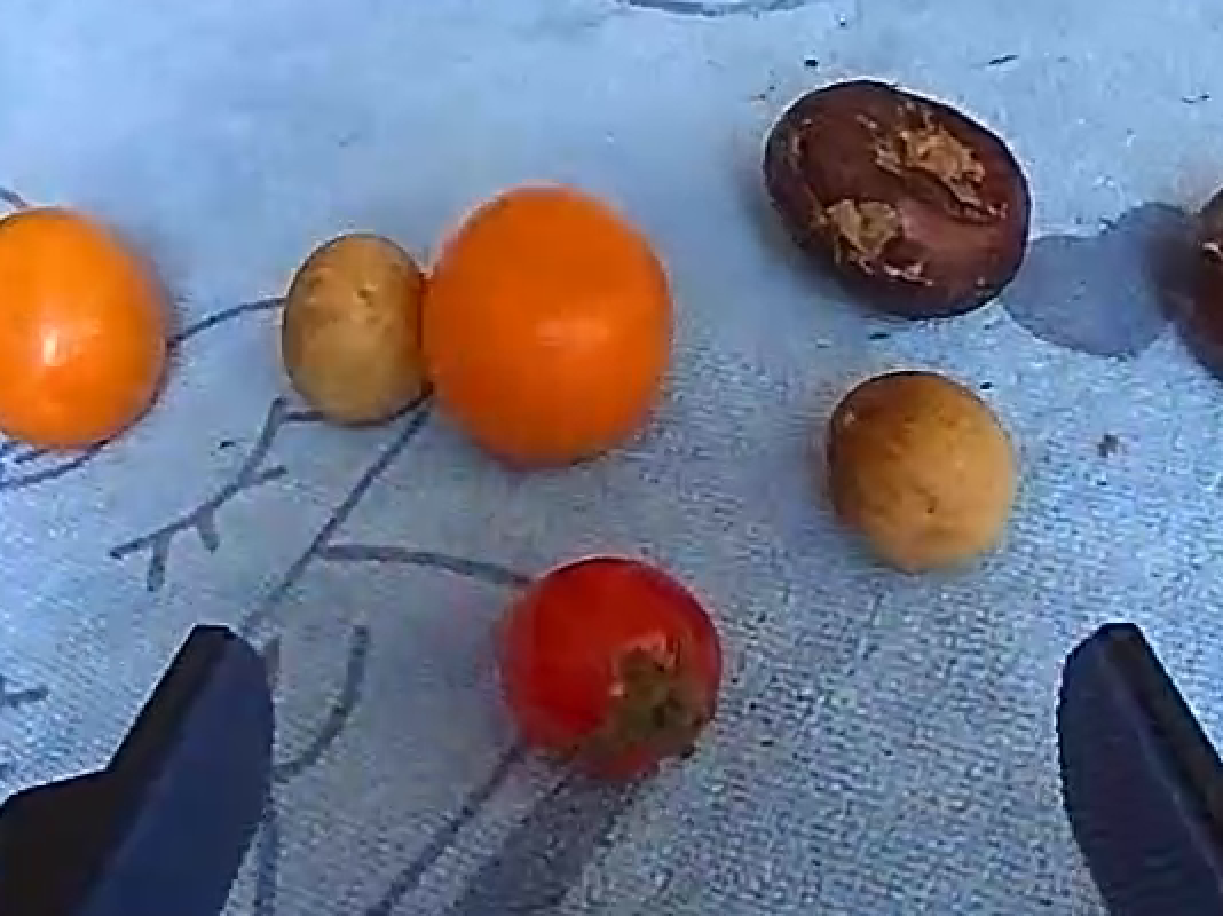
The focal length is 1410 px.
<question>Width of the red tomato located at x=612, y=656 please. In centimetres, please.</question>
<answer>From the image, the width of the red tomato located at x=612, y=656 is estimated at 2.6 cm.</answer>
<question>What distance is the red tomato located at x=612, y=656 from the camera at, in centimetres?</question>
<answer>The red tomato located at x=612, y=656 is at a depth of 16.0 cm.</answer>
